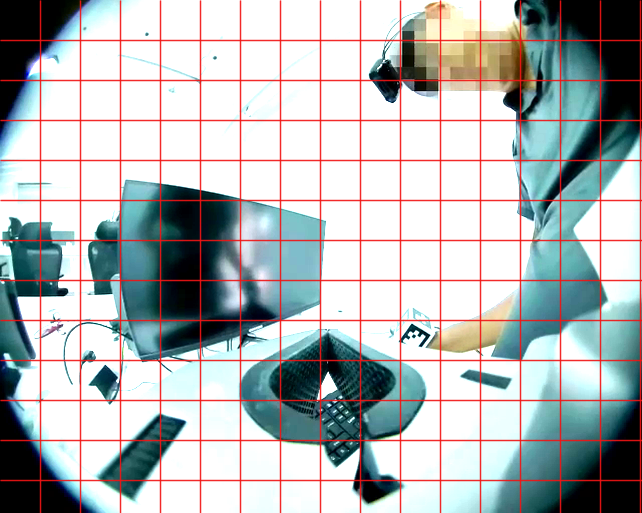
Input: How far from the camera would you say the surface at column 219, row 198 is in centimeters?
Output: 27.1 cm
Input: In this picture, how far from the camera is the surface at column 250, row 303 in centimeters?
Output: 36.7 cm
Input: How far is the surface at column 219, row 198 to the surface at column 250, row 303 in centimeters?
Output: 26.5 cm
